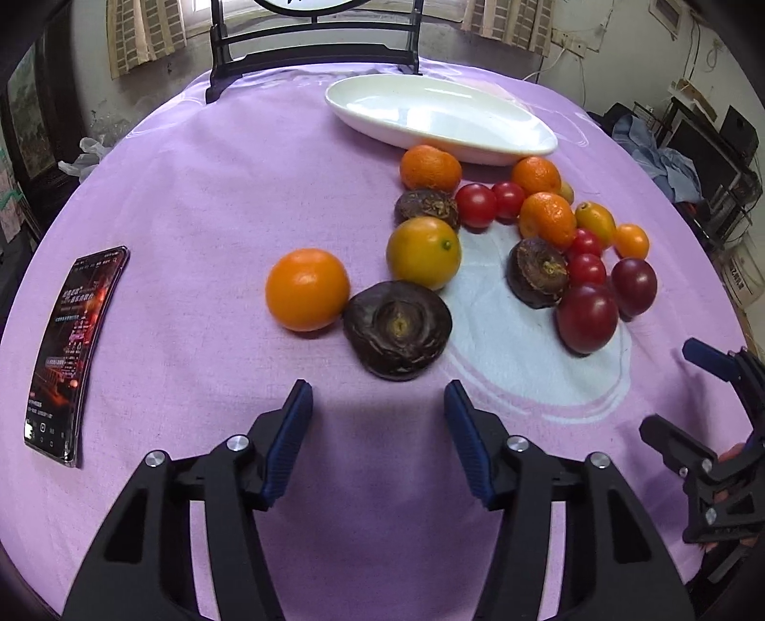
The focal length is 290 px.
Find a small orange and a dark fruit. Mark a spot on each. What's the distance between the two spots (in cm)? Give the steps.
Small orange: pixel (306, 285), depth ≈ 11.6 cm
Dark fruit: pixel (397, 324), depth ≈ 11.8 cm
Difference across the image ≈ 4.0 cm
Depth difference = 11.8 − 11.6 = 0.2 cm
Total distance = √(difference across the image² + depth difference²) = √(4.0² + 0.2²) = 4.0 cm
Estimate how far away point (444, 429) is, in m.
0.119
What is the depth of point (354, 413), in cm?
12.1
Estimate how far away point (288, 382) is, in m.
0.125
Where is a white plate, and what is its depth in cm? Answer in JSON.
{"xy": [402, 111], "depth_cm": 27.8}
